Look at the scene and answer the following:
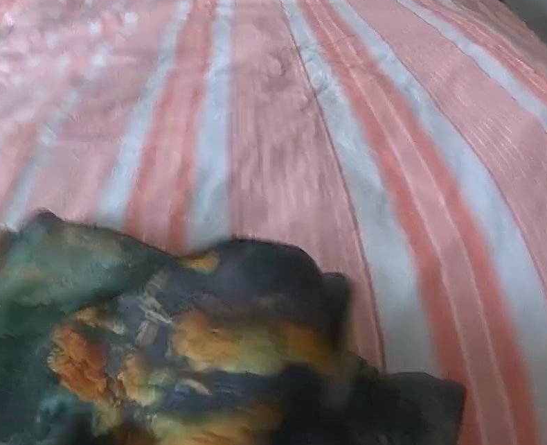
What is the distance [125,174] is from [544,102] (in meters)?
0.386

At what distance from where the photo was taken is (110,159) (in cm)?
35.2

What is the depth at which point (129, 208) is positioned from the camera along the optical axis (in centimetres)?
29.6

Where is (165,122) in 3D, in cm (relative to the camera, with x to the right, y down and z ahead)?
(-9.6, -9.5, 38.4)

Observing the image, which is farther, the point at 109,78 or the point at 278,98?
the point at 109,78

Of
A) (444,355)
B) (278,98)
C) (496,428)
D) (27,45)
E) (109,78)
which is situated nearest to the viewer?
(496,428)

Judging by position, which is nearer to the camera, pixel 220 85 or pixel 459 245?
pixel 459 245

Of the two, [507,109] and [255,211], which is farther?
[507,109]

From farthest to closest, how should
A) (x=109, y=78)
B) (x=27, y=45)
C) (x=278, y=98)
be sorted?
(x=27, y=45)
(x=109, y=78)
(x=278, y=98)

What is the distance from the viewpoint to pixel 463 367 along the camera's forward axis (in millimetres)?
186

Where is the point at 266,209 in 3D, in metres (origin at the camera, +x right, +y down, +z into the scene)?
(-0.004, -0.008, 0.274)

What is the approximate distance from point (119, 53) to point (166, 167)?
0.346 metres

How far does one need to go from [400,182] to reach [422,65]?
0.683 ft

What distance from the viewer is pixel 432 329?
20.1cm

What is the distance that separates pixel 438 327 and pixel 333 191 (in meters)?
0.115

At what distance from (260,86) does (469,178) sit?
0.223 m

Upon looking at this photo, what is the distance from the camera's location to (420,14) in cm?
55.0

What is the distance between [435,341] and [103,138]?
0.332m

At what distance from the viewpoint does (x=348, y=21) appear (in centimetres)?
54.3

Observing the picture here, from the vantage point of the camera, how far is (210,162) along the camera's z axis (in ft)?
1.060

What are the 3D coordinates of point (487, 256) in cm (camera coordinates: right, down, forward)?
(12.6, 1.4, 22.9)

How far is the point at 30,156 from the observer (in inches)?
15.22

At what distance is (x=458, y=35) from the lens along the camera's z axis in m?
0.477
